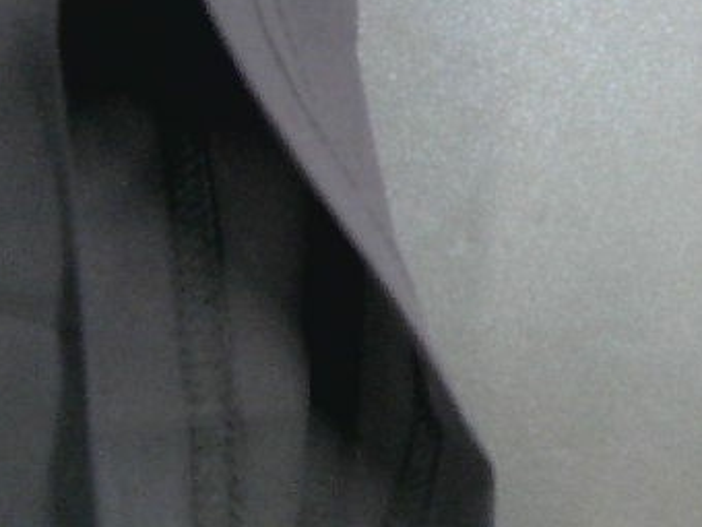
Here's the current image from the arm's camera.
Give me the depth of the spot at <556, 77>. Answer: 17.3 centimetres
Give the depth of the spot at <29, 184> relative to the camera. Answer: 15.6 centimetres
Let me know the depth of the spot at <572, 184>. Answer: 17.2 centimetres
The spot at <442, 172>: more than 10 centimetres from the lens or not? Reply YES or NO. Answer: YES
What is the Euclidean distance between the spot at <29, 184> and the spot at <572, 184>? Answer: 9.4 centimetres
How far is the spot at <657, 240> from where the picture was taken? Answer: 17.3 centimetres
